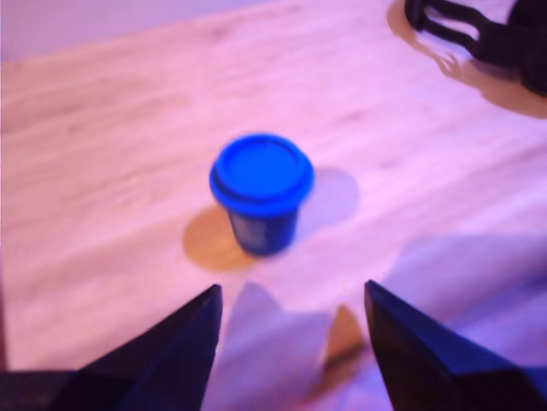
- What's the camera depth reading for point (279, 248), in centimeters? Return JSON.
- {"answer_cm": 15.4}
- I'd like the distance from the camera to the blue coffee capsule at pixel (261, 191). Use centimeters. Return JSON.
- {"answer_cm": 12.1}
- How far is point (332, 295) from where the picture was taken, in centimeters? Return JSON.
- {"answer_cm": 14.3}
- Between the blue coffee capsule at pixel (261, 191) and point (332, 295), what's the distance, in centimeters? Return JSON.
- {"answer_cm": 5.0}
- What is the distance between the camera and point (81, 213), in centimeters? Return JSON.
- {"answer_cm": 17.0}
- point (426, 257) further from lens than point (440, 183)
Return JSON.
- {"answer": false}
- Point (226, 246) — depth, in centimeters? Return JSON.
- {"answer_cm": 15.8}
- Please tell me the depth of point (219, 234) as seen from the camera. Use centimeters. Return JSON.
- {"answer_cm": 16.2}
